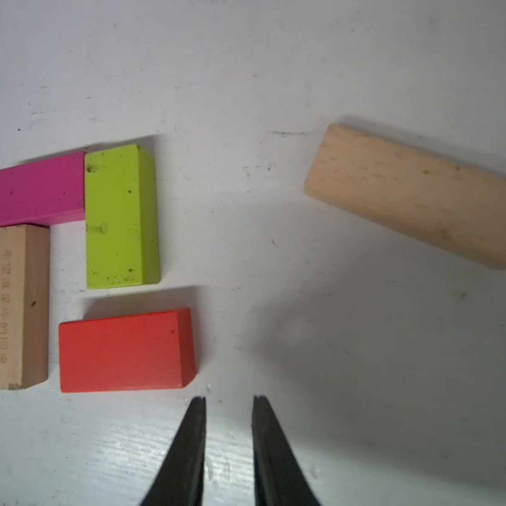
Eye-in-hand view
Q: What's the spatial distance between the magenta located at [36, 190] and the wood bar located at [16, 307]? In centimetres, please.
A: 5.4 centimetres
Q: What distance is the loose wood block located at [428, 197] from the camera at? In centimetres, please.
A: 10.1 centimetres
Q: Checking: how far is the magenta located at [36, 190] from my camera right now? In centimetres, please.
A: 14.2 centimetres
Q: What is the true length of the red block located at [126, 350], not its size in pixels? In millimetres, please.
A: 63 millimetres
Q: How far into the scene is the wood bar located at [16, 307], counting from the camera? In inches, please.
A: 5.5 inches
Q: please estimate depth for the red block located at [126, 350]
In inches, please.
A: 4.8 inches
